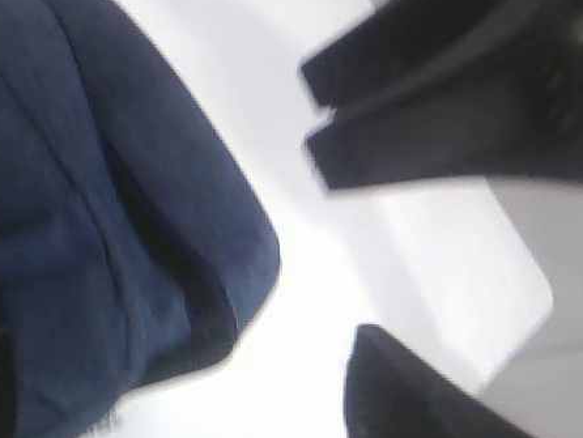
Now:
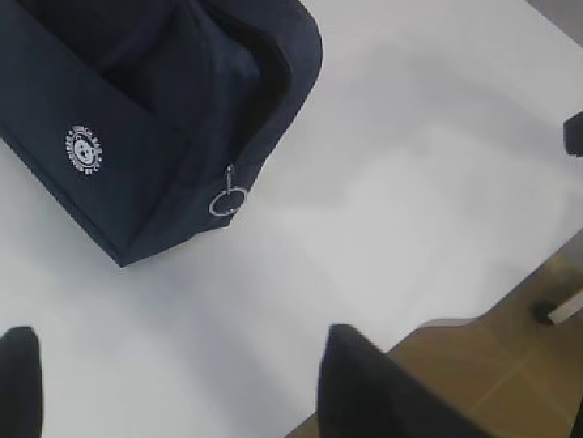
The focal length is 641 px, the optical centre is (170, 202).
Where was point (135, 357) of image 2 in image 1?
out of view
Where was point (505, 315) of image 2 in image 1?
hidden
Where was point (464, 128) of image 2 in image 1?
[361, 272]
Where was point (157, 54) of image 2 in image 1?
[36, 292]
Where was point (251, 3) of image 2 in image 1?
[197, 209]
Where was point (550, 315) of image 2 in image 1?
hidden
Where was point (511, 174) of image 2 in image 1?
[398, 337]
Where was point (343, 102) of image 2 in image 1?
hidden
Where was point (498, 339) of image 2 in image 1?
hidden
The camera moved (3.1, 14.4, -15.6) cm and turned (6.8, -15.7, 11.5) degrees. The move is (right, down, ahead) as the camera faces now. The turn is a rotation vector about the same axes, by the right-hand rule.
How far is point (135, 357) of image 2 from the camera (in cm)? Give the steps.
In image 1: out of view, so can't triangulate
Depth by eye ≈ 44.8 cm
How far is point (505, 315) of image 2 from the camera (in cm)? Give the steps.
In image 1: hidden, so can't triangulate
Depth by eye ≈ 143.9 cm
